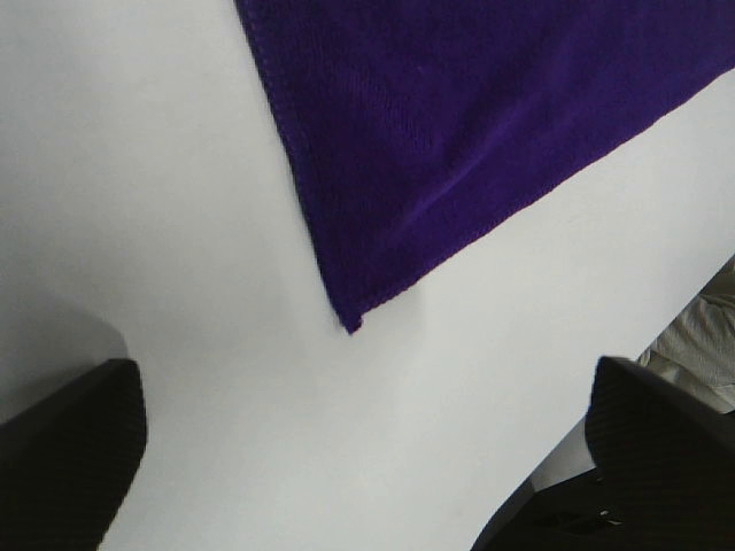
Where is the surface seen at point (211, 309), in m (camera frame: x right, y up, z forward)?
(-0.037, -0.014, 0.139)

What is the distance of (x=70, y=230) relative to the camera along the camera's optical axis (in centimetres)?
11.8

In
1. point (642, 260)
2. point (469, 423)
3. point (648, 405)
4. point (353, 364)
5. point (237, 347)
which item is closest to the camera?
point (648, 405)

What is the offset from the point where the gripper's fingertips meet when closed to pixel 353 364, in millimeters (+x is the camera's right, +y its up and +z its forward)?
(-4, -2, 48)

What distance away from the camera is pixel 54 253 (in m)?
0.116

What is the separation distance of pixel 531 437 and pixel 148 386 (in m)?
0.162

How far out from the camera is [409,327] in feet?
0.598

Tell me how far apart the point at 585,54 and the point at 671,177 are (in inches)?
3.99

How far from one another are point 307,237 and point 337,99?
3.8 centimetres

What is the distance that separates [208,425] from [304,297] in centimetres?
4.0

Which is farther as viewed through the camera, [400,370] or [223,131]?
[400,370]

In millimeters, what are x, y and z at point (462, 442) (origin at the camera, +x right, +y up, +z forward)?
(35, -69, 205)

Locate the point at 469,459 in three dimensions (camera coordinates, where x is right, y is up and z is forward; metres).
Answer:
(0.038, -0.077, 0.209)

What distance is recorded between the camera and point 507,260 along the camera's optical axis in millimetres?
210

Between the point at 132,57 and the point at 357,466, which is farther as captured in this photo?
the point at 357,466

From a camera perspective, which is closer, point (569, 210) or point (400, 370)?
point (400, 370)

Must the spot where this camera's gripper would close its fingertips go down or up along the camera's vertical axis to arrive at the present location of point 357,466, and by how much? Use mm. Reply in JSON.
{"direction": "down", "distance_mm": 35}

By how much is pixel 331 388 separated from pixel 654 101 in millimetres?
205

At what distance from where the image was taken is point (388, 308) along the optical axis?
0.175m

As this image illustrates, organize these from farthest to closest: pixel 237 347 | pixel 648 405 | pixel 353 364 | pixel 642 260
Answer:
pixel 642 260
pixel 353 364
pixel 237 347
pixel 648 405

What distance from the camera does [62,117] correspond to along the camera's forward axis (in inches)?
4.50

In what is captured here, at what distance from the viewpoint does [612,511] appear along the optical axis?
0.482m

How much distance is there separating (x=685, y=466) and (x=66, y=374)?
0.117m

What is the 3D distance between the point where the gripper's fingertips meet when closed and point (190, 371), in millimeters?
45

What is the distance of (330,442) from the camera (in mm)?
167

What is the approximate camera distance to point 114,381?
0.107 metres

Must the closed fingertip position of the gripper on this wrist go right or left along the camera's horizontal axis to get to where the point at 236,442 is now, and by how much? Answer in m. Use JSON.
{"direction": "left", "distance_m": 0.033}
